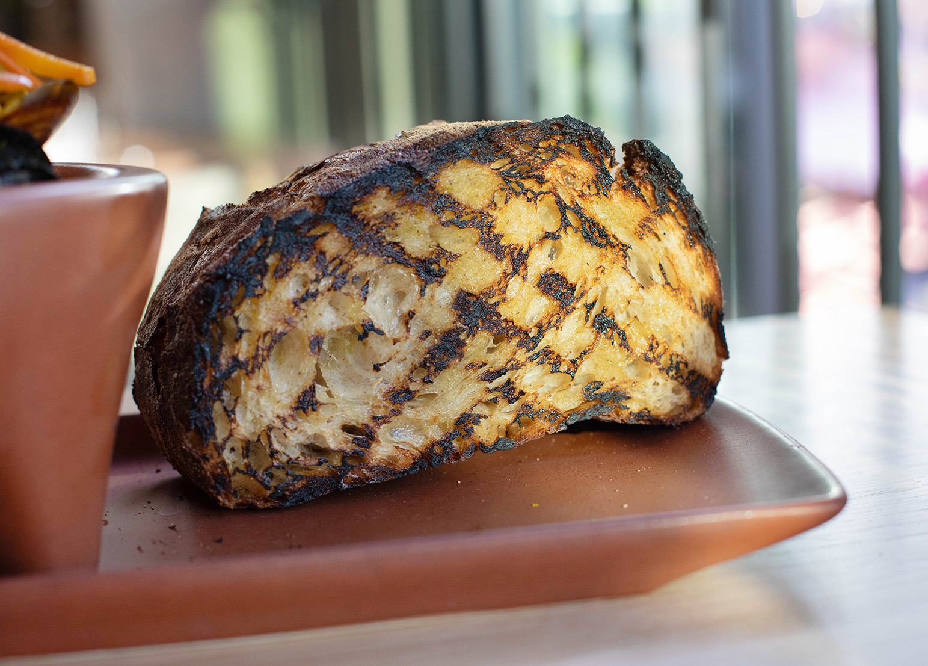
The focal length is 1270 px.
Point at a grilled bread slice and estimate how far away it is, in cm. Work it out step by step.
Pixel: (427, 312)
Edge pixels: (135, 387), (710, 247)
Size in the image = sqrt((710 - 135)**2 + (387 - 247)**2) = 592 px
True size ~ 12.0 cm
Distance = focal length * true size / size in the image = 1270 * 12.0 / 592 = 25.7 cm
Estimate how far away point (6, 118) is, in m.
0.206
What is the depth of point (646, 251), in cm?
27.7
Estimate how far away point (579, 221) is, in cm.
26.9
